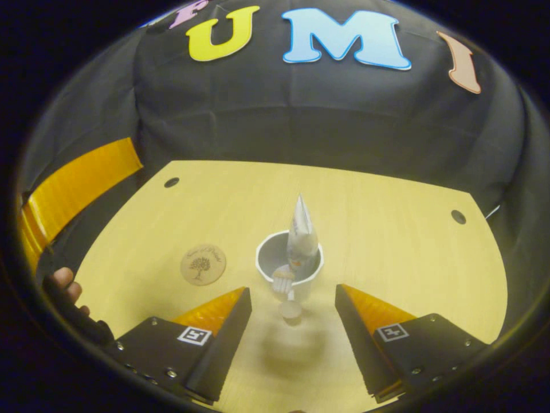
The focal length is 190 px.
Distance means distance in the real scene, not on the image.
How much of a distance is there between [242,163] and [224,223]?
279 mm

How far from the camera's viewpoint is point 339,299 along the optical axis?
12.9 cm

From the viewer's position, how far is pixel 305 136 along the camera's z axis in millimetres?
529

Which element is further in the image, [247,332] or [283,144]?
[283,144]

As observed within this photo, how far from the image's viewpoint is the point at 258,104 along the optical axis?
0.51 m

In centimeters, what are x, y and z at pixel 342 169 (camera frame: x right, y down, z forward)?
(21.4, -13.5, 54.9)

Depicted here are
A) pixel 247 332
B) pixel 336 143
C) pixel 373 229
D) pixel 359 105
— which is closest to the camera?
pixel 247 332

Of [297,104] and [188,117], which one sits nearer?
[297,104]

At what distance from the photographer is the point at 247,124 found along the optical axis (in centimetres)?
57.3

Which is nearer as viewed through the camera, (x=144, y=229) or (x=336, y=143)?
(x=144, y=229)

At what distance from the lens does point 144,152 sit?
0.80m

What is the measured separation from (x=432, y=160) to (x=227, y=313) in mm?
628

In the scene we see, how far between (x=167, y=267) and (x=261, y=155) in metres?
0.50

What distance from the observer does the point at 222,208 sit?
40.7cm

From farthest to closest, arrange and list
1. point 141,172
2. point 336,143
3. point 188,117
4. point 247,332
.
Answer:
point 141,172 → point 188,117 → point 336,143 → point 247,332

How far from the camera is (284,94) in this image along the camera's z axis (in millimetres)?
463

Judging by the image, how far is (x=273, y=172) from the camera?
50.2cm

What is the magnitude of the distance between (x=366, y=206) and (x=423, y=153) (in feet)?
0.97

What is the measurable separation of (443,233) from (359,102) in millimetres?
433

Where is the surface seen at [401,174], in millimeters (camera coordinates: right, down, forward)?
(389, -119, 469)

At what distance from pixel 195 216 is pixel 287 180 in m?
0.25

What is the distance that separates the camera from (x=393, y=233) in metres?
0.30

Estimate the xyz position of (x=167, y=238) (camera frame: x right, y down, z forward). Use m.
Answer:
(-0.238, 0.077, 0.348)
